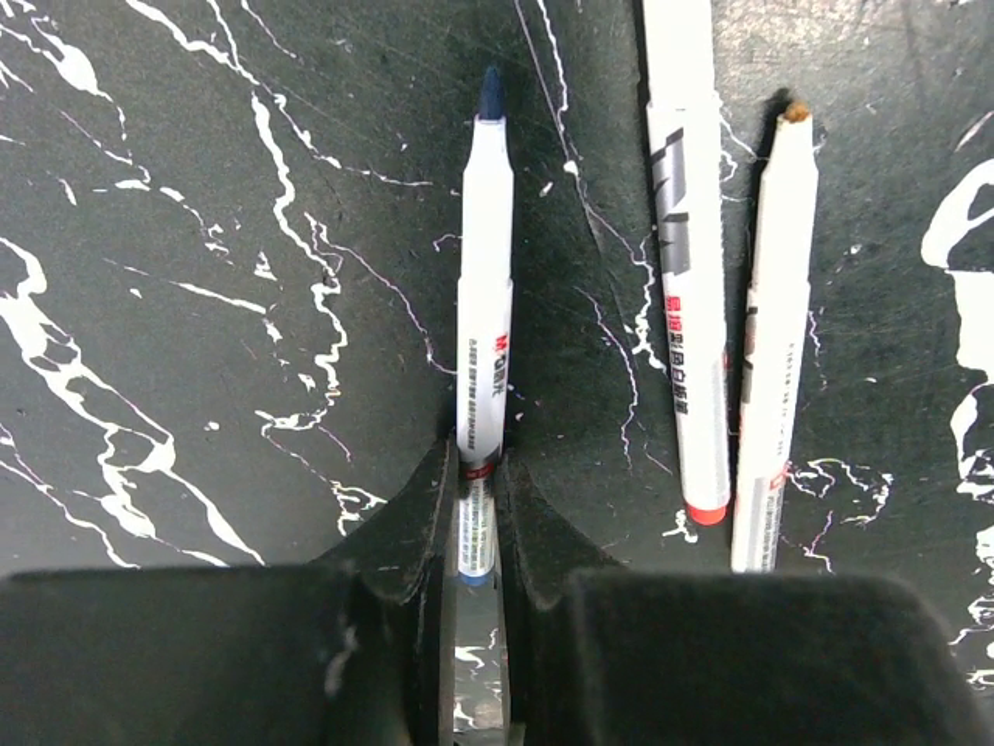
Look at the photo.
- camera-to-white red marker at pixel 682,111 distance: 8.5 cm
